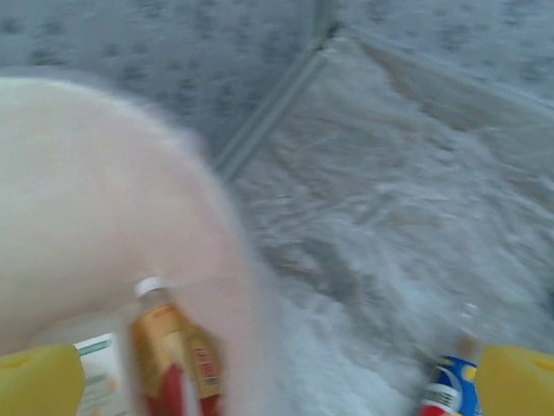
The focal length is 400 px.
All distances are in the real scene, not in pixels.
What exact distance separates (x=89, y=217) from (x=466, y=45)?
0.544 meters

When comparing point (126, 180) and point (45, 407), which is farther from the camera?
point (126, 180)

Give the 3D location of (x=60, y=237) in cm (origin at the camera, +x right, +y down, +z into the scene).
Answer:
(-14.3, 2.0, 26.1)

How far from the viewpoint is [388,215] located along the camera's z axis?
48.3 centimetres

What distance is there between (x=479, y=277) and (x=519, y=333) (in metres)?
0.067

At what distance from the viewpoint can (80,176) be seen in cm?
22.3

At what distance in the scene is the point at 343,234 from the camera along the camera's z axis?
47.4cm

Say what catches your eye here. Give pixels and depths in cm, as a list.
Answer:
- red-labelled bottle [174,375]: 33.6 cm

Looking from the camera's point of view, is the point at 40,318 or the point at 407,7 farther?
the point at 407,7

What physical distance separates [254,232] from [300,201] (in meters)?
0.068

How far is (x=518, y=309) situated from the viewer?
1.401 feet

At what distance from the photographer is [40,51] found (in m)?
0.282

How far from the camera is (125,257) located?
323mm

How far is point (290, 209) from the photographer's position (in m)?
0.493

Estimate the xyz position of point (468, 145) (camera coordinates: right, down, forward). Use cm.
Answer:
(24.8, -8.1, 52.4)

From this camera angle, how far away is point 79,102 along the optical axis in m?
0.188

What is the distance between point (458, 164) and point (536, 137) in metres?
0.116

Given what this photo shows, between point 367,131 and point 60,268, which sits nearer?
point 60,268
